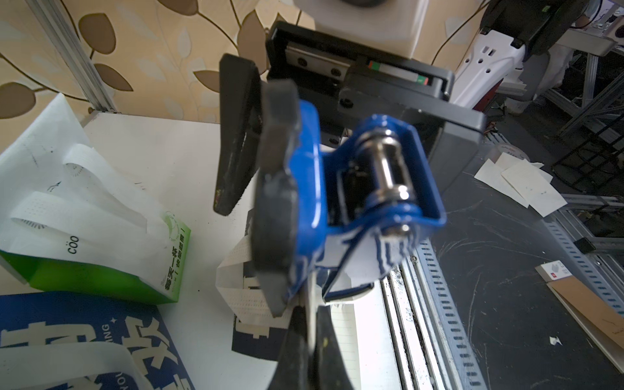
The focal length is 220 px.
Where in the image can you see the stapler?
(337, 202)

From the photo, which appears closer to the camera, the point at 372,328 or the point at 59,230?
the point at 59,230

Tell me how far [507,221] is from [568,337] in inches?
9.15

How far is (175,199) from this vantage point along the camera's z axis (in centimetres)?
46.1

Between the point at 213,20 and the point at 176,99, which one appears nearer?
the point at 213,20

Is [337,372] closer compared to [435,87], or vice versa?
[337,372]

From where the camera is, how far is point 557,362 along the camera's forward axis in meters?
0.36

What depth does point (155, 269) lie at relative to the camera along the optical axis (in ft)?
0.91

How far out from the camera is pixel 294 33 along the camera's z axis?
5.02 inches

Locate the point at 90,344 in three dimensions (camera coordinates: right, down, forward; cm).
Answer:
(-19.1, 12.1, 18.7)

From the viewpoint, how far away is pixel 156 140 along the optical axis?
55.6cm

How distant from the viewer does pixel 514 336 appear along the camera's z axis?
0.38 meters

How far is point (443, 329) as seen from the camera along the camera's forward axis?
14.52 inches

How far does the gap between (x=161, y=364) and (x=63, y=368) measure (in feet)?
0.31

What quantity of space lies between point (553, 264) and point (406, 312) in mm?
364

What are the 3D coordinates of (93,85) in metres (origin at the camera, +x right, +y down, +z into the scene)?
(-0.586, -0.275, 0.584)

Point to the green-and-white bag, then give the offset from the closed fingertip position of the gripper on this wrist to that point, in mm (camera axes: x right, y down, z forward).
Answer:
(101, 280), offset (-222, 35, 134)

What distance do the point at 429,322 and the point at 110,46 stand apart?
913 mm

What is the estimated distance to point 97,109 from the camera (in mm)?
618
